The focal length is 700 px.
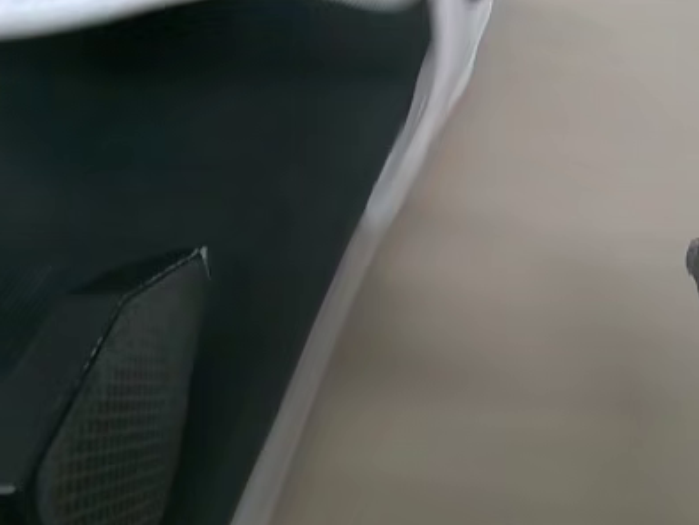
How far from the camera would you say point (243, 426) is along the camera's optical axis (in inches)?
3.74

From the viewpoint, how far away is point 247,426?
0.095 meters

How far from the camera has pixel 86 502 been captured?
6.4cm

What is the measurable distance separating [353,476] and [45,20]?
0.301ft

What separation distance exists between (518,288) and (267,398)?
6.2cm

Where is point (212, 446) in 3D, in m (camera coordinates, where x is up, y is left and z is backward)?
(-0.024, 0.018, -0.092)

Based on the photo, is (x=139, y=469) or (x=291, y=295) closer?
(x=139, y=469)

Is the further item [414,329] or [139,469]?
[414,329]

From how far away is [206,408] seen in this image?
0.312 ft

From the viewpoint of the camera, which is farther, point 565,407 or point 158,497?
point 565,407

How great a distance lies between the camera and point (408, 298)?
13.3 cm

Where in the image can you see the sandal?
(91,114)

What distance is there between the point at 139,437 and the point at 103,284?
17mm

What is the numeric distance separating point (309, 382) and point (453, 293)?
35 millimetres

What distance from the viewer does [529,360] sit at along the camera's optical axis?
0.416 ft

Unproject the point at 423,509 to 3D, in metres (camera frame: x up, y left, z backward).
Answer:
(-0.037, -0.011, -0.107)

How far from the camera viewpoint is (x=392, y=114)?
12.1 centimetres

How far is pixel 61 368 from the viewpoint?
0.066 m
